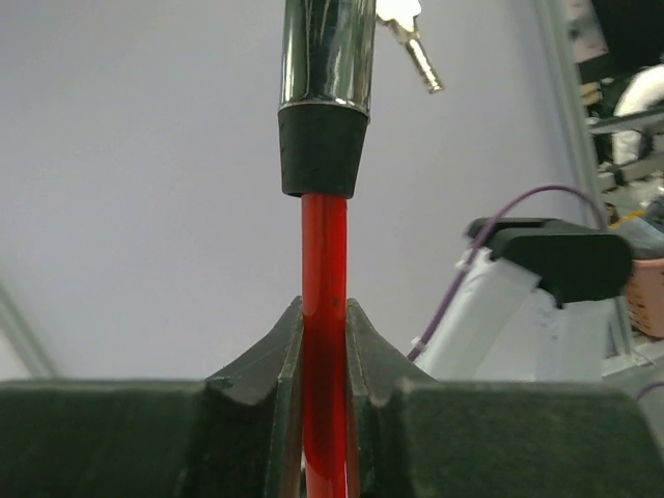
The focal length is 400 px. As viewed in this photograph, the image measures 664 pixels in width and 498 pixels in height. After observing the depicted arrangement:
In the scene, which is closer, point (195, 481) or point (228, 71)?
point (195, 481)

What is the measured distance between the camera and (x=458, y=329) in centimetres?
38.3

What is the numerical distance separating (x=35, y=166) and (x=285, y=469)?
2.572 feet

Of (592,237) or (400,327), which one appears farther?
(400,327)

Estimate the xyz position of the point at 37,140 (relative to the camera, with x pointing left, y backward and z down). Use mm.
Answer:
(483, -648, -187)

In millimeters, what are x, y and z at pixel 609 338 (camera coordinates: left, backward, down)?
(-527, -765, 160)

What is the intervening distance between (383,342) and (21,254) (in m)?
0.816

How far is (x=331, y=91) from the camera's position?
0.314 ft

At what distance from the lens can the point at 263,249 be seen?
70.7cm

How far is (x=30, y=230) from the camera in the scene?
0.684 m

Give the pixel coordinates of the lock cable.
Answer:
[324, 260]

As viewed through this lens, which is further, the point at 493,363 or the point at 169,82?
the point at 493,363

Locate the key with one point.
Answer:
[414,47]

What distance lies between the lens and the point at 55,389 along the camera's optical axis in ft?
0.111

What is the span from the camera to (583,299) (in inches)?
14.53

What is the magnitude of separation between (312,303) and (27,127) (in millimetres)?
758

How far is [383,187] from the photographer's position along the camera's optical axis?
68.1 cm

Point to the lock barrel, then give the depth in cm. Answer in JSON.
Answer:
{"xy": [327, 53], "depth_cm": 9.4}

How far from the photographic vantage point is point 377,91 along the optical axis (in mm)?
639

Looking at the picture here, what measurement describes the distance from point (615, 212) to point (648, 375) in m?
0.545
